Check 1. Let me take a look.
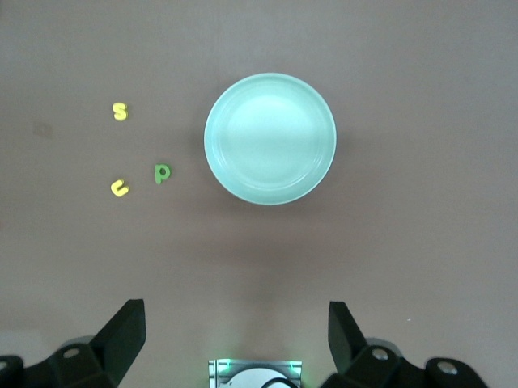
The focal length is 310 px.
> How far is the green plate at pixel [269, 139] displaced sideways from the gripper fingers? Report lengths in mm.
right 27 mm
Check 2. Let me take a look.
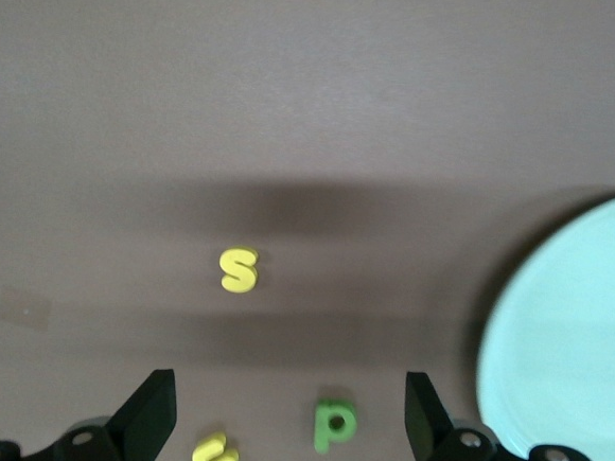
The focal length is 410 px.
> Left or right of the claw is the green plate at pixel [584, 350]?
right
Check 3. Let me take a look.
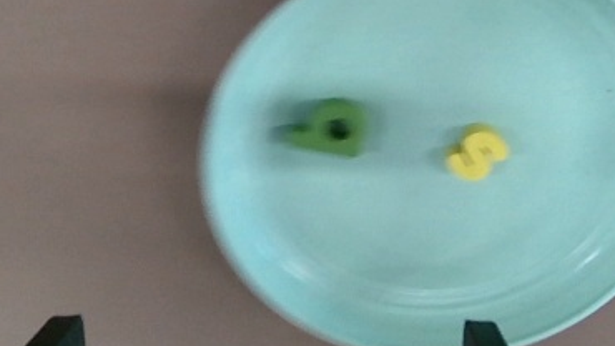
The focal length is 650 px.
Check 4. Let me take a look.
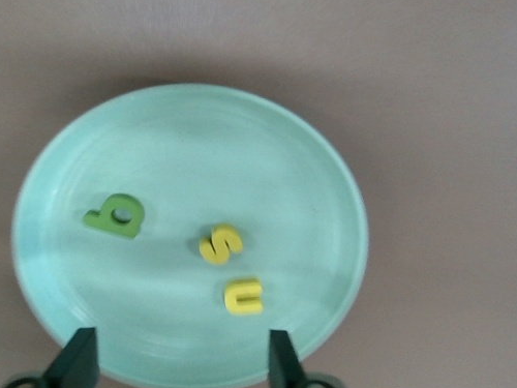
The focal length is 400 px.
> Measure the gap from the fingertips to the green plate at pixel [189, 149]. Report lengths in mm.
about 109 mm
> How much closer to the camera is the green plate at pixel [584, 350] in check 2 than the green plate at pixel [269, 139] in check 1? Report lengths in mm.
254 mm
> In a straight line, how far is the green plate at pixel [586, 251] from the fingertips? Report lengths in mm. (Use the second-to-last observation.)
about 183 mm
